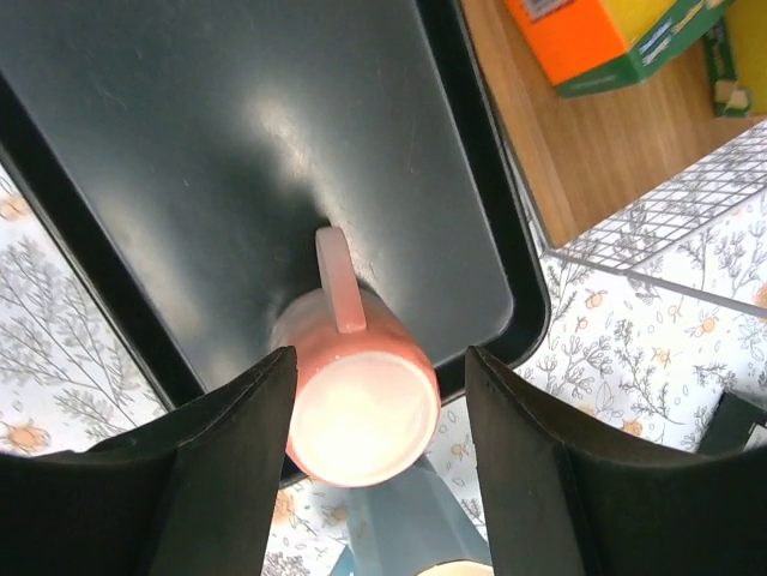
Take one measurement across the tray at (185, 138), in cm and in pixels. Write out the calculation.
Real size ≈ 26.0 cm
Opposite edges: (31, 203), (519, 203)
Apparent size = 519 - 31 = 488 px
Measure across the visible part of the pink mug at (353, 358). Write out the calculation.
Real size ≈ 13.3 cm
Opposite edges: (334, 227), (372, 483)
Apparent size = √((372 - 334)² + (483 - 227)²) = 259 px
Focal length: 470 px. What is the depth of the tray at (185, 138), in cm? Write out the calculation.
Distance from the camera = focal length · real size / apparent size = 470 · 26.0 / 488 = 25.0 cm
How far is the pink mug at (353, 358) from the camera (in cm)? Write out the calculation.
Distance from the camera = focal length · real size / apparent size = 470 · 13.3 / 259 = 24.1 cm
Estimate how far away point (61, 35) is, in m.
0.228
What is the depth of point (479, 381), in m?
0.123
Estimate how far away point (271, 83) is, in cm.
25.6
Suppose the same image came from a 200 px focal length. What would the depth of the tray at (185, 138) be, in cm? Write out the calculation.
Distance from the camera = focal length · real size / apparent size = 200 · 26.0 / 488 = 10.7 cm
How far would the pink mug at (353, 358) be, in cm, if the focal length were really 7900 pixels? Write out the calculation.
Distance from the camera = focal length · real size / apparent size = 7900 · 13.3 / 259 = 405.7 cm
